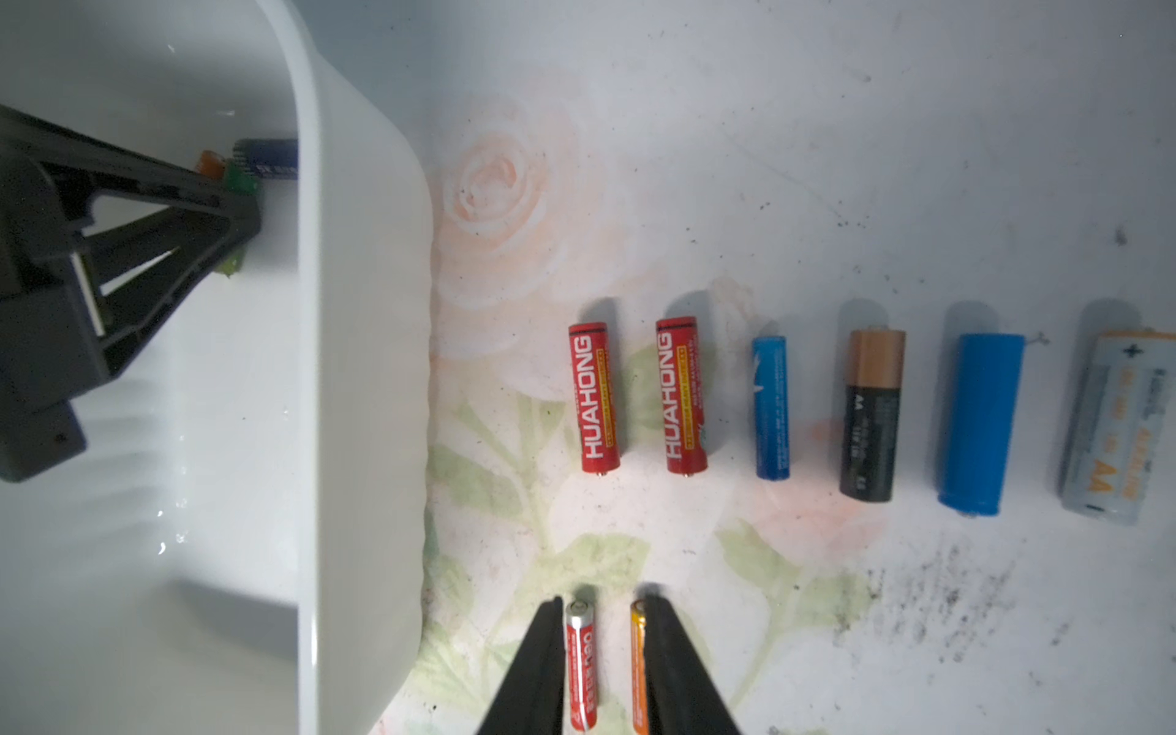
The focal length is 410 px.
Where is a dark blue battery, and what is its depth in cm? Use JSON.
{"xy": [769, 348], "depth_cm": 12.8}
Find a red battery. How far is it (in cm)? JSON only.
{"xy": [680, 381], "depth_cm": 13.1}
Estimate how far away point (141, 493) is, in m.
0.186
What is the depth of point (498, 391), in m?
0.157
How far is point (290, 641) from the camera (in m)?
0.184
